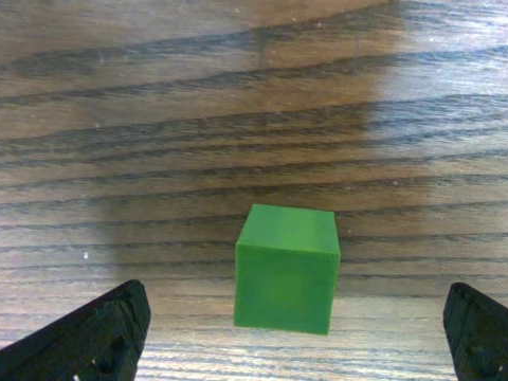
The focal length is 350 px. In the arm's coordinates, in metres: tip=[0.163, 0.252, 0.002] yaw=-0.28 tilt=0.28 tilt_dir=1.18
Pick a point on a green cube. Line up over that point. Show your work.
Green cube: pixel (286, 269)
Where the gripper would land: (301, 296)
Offset right in the picture: about -0.004 m
Offset up in the picture: about 0.013 m
Picture right, in the arm's axes = (cos(yaw), sin(yaw)) = (cos(-0.28), sin(-0.28)) = (0.961, -0.276)
Picture up, in the arm's axes = (-sin(yaw), cos(yaw)) = (0.276, 0.961)
Move = offset right * picture right + offset up * picture up = -0.004 * (0.961, -0.276) + 0.013 * (0.276, 0.961) = (0.000, 0.014) m
Goal = tip + move = (0.163, 0.252) + (0.000, 0.014) = (0.163, 0.266) m
Length of the move = sqrt(0.000^2 + 0.014^2) = 0.014 m
Already lined up (within 0.02 m)? 0.014 < 0.02, so yes
